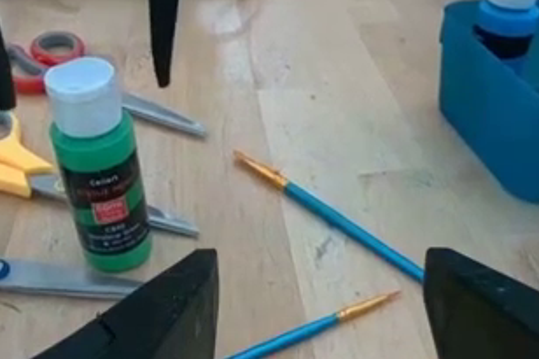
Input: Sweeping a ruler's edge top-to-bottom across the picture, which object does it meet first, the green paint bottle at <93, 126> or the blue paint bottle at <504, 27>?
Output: The blue paint bottle
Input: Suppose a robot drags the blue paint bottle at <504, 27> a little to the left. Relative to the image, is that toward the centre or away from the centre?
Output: Toward the centre
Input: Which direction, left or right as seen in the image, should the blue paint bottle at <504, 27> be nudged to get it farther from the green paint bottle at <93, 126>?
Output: Right
